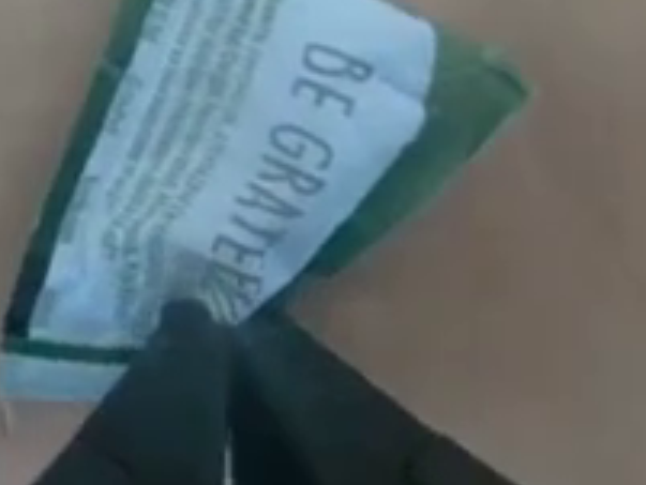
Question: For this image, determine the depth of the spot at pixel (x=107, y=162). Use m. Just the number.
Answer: 0.099

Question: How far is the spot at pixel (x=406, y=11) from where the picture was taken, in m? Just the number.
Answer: 0.103

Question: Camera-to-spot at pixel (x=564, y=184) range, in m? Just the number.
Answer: 0.111

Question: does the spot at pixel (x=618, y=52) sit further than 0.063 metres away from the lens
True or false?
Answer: true

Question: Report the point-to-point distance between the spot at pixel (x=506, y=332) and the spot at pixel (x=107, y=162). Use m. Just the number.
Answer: 0.045

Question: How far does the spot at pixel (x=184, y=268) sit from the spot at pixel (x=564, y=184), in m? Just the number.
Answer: 0.039

